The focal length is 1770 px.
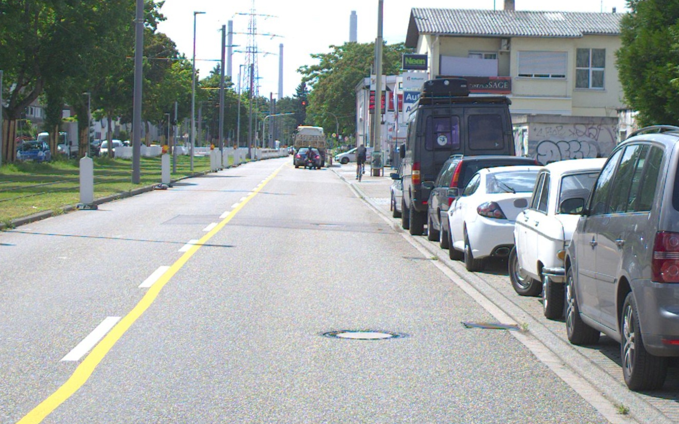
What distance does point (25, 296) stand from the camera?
17.6 metres

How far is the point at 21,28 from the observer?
75.0 meters

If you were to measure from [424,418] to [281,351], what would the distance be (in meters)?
3.17

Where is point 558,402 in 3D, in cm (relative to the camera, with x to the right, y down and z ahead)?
(135, 116, 1089)

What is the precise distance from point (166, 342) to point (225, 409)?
364cm

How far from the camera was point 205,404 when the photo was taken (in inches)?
422

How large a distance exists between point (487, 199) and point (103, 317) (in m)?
7.66

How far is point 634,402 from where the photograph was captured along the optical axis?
10793 millimetres

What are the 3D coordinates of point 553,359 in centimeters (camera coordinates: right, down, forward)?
(160, 109, 1326)

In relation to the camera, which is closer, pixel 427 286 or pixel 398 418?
pixel 398 418

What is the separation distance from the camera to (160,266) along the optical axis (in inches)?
848

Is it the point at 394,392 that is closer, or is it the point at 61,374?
the point at 394,392

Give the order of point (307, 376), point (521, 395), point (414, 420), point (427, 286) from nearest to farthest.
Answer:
point (414, 420) < point (521, 395) < point (307, 376) < point (427, 286)

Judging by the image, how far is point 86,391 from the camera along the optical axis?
11599 millimetres

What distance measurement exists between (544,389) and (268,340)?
10.8ft

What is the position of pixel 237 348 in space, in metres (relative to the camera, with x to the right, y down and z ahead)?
(-0.78, 1.04, 13.59)

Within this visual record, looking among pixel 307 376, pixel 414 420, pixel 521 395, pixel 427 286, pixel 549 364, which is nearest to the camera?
pixel 414 420

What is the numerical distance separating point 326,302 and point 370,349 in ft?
13.2

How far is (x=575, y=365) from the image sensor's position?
42.2 feet

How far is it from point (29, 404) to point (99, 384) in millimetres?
918

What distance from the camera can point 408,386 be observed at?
11619 mm

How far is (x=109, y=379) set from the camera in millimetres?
11827

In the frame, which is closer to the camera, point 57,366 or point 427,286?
point 57,366
